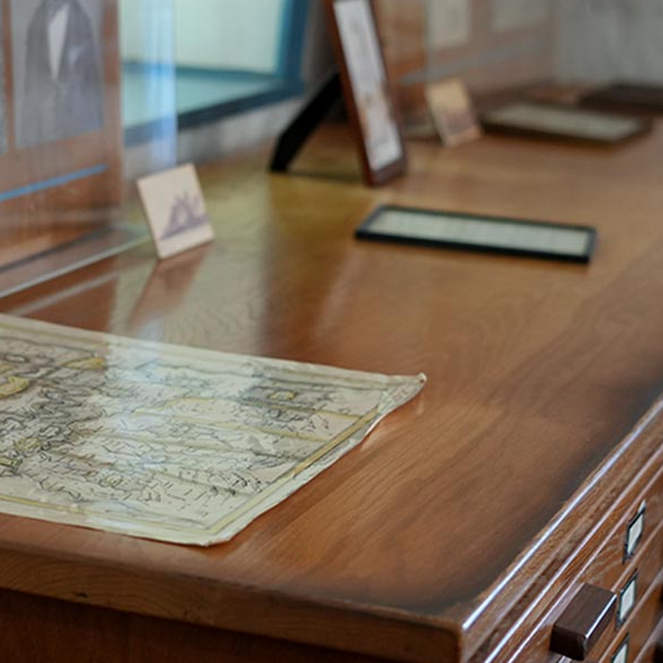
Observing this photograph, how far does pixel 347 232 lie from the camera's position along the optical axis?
7.10 feet

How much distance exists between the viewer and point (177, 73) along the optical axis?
2.58m

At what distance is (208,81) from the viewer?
264 cm

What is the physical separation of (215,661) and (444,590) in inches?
7.1

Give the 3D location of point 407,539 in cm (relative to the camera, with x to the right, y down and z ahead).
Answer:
(6, 16, 117)

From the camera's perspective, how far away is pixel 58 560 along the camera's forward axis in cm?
111

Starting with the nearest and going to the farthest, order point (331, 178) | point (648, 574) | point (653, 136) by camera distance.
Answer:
point (648, 574) < point (331, 178) < point (653, 136)

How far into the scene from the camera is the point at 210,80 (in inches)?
104

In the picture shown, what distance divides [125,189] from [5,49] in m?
0.33

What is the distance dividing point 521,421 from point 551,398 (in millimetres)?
74

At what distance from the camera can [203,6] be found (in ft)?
8.51

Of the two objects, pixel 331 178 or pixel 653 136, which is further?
pixel 653 136

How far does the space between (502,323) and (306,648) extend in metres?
0.72

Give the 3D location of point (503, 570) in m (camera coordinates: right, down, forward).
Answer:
(0.12, 0.17, 1.12)

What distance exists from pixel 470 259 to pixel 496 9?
1.56 meters

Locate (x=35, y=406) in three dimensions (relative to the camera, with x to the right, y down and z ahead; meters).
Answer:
(-0.27, 0.07, 1.39)

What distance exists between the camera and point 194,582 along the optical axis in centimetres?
108

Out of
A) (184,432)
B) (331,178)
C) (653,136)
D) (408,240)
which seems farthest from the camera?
(653,136)

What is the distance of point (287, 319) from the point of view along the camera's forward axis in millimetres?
1723

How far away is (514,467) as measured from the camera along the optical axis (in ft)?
4.35

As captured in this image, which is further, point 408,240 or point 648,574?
point 408,240

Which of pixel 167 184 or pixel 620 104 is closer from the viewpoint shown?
pixel 167 184

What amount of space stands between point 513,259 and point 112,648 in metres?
1.04
